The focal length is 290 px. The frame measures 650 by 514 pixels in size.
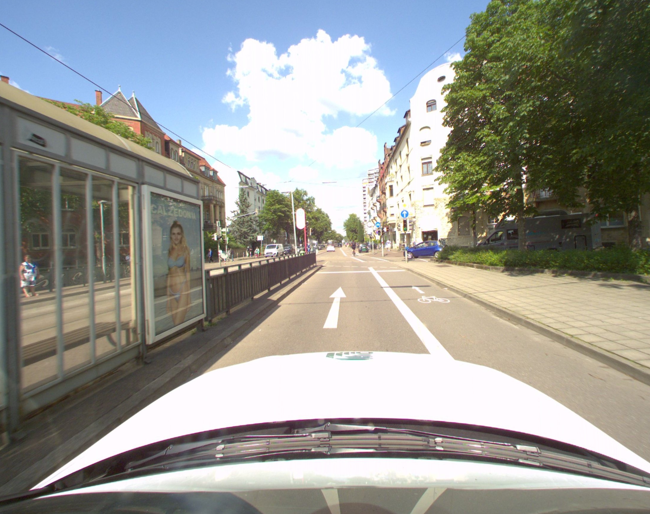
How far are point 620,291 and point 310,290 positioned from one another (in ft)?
25.8

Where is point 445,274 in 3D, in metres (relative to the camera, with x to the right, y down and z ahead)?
(5.04, 0.70, 11.67)

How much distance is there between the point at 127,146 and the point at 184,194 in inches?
39.4

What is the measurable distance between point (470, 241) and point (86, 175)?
103 feet

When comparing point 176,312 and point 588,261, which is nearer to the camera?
point 176,312

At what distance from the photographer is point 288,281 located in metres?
10.6

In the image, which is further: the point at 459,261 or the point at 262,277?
the point at 459,261

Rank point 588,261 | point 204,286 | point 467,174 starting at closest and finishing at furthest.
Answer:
point 204,286, point 588,261, point 467,174

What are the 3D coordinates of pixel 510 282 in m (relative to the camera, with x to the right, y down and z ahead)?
(5.77, 0.77, 8.58)

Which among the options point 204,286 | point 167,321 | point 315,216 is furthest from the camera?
point 315,216

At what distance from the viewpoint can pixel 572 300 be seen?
5.89 m

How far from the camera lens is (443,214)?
100ft

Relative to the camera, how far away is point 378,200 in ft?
216

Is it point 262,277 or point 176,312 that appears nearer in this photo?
point 176,312

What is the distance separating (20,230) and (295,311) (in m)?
4.74

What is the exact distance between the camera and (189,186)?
4.53 m

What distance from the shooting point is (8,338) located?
2273 mm

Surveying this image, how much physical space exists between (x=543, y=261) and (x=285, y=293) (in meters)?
9.07

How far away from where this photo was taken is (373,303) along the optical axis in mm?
7086

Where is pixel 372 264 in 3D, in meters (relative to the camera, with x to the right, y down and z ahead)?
(3.41, 0.50, 19.96)

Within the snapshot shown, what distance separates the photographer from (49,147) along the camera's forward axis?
2523 millimetres

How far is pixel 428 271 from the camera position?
526 inches

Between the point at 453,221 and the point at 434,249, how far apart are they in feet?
21.5
